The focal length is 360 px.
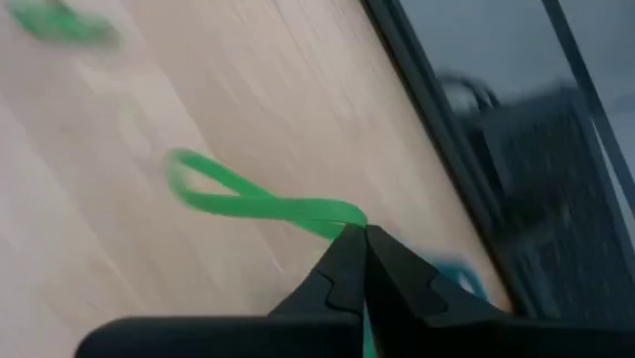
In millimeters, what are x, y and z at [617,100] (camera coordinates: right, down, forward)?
(893, -232, 1031)

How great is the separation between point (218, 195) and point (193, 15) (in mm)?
129

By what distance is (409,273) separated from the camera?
0.237ft

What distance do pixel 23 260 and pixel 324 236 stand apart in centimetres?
20.1

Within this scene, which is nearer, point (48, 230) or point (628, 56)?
point (48, 230)

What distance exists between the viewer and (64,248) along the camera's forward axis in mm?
246

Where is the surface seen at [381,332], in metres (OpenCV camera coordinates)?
(0.015, 0.035, 0.083)

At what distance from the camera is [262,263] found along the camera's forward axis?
0.900ft

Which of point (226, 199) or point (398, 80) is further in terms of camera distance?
point (398, 80)

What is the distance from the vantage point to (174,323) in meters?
0.036

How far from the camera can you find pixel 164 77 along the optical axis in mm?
255

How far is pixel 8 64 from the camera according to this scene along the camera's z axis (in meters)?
0.236

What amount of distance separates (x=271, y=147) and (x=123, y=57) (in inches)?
4.60

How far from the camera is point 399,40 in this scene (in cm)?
27.8

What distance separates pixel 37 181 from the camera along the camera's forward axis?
242 millimetres

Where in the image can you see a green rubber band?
(255,203)

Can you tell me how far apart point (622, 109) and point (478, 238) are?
1087 mm
